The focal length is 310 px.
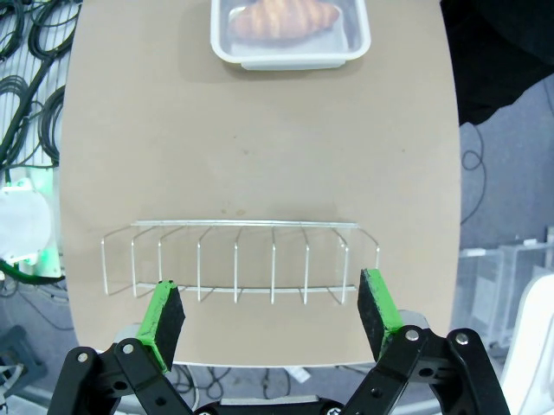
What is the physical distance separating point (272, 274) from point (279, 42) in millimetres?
319

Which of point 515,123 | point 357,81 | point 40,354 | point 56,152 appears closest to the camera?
point 357,81

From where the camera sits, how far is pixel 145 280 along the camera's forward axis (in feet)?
1.353

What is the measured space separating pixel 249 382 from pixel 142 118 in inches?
53.85

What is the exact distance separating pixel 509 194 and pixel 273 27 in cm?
138.5

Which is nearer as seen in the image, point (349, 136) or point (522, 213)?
point (349, 136)

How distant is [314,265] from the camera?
16.07 inches

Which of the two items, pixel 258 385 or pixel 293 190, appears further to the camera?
pixel 258 385

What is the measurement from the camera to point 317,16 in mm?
397

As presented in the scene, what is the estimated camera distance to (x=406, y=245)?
0.406 metres

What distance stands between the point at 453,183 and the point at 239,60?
13.09 inches

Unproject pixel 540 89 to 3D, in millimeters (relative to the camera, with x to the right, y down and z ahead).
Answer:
(1435, -676, 1211)

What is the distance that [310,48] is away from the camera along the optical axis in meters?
0.399

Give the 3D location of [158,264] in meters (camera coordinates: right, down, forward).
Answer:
(-0.166, 0.071, 0.406)

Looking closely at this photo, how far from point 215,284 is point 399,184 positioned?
0.282m

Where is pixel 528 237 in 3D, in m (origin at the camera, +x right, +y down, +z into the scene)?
(1.243, 0.126, 1.230)

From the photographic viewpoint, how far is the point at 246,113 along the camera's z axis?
1.323ft

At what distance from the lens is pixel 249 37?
40.2cm

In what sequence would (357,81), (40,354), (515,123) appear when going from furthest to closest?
(40,354), (515,123), (357,81)

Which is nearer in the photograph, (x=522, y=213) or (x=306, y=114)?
(x=306, y=114)

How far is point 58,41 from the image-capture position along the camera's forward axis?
49.7 cm

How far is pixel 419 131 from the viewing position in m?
0.399

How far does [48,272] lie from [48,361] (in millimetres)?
1488
